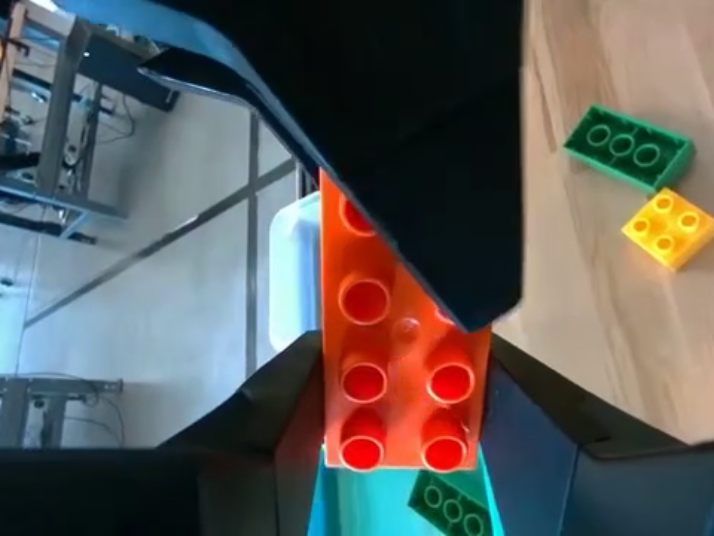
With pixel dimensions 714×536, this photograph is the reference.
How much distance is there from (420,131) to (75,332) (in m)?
4.137

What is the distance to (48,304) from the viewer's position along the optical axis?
4061 millimetres

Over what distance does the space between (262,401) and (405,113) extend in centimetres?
4.5

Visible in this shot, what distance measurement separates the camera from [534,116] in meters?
0.355

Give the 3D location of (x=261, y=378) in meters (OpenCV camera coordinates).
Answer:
(-0.016, 0.018, 0.079)

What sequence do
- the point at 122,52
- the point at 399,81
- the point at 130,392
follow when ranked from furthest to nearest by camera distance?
1. the point at 122,52
2. the point at 130,392
3. the point at 399,81

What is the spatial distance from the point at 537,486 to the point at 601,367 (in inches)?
9.84

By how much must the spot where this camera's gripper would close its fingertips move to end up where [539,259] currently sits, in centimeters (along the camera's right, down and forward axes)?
(11.5, -2.6, 21.9)

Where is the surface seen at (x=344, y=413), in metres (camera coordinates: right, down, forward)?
(-0.003, 0.028, 0.094)

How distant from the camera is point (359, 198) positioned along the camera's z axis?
0.212 feet

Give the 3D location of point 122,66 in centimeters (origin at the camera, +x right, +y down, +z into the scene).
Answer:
(-148.2, -127.5, 302.4)

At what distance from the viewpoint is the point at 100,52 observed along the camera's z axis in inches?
115.29

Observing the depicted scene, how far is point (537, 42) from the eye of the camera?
0.367m

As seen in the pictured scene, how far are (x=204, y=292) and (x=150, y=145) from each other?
152.0 centimetres

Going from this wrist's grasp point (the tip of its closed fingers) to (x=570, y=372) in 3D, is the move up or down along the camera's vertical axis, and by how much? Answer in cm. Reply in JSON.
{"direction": "down", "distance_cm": 4.5}

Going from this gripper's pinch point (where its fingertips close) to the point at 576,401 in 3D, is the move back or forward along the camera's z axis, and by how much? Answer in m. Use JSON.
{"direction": "back", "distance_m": 0.037}

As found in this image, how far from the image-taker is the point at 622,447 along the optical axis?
0.196ft

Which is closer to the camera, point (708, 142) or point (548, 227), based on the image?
point (708, 142)

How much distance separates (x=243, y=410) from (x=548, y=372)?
51mm

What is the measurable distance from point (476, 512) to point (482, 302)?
273 mm

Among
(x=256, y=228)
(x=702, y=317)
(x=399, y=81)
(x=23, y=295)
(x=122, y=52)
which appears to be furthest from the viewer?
(x=23, y=295)

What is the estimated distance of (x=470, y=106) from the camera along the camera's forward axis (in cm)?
6.4

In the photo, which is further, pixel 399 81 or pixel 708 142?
pixel 708 142

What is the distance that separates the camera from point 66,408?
290.8 cm

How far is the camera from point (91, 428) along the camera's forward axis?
297.5 cm

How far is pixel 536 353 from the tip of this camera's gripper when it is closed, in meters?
0.236
